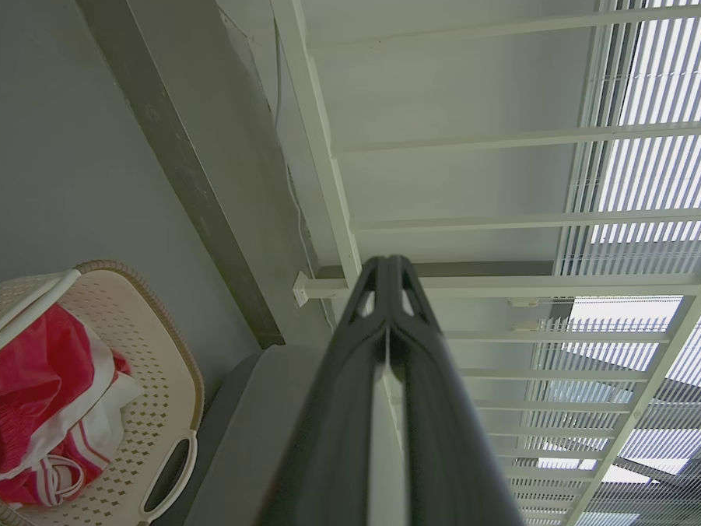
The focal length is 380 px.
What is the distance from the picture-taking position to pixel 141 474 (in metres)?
0.488

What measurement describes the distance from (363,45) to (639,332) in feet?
3.451

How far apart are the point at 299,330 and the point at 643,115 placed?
960 mm

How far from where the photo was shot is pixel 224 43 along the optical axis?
72.4 cm

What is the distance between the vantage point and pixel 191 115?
2.077 feet

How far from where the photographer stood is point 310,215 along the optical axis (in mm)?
1121

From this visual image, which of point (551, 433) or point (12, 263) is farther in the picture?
point (551, 433)

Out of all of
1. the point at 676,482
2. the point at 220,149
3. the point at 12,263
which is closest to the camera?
the point at 12,263

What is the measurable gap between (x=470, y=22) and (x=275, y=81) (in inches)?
17.75

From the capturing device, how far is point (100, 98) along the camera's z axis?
1.810 feet

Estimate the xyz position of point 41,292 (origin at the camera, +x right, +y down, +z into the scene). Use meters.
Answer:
(-0.263, 0.025, 0.333)

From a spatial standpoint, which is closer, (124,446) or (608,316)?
(124,446)

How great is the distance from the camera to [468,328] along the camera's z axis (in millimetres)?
1279

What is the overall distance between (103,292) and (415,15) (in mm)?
759

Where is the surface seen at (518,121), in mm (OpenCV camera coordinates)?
(411, -347, 895)

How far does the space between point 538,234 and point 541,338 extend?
30.4 centimetres

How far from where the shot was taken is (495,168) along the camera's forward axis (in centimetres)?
99.0

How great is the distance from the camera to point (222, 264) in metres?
0.813

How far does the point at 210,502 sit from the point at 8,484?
0.845ft

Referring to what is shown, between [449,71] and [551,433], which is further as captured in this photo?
[551,433]

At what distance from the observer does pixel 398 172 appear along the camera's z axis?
104.8 centimetres

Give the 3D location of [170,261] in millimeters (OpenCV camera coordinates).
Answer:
(-317, -4, 691)

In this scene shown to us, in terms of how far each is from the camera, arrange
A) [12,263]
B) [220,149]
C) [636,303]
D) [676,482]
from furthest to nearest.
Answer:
[676,482] → [636,303] → [220,149] → [12,263]
